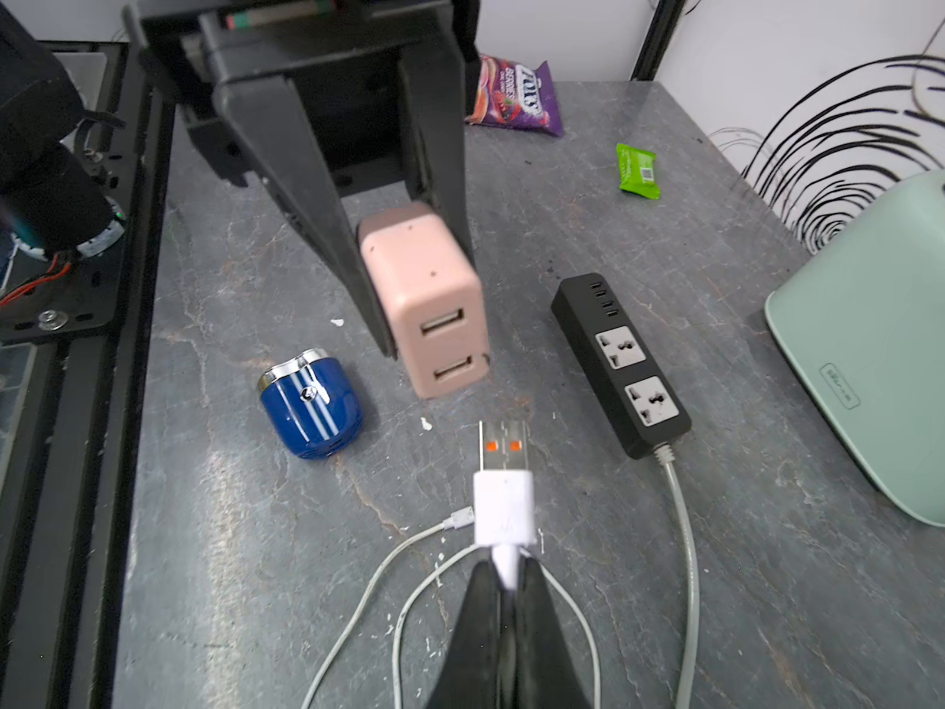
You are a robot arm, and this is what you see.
To grasp the pink adapter, the gripper must open about 2.6 cm.
Of the table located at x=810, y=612 and the white plug, the one in front from the camera's view is the white plug.
In camera coordinates, the shaver has a depth of 26.9 cm.
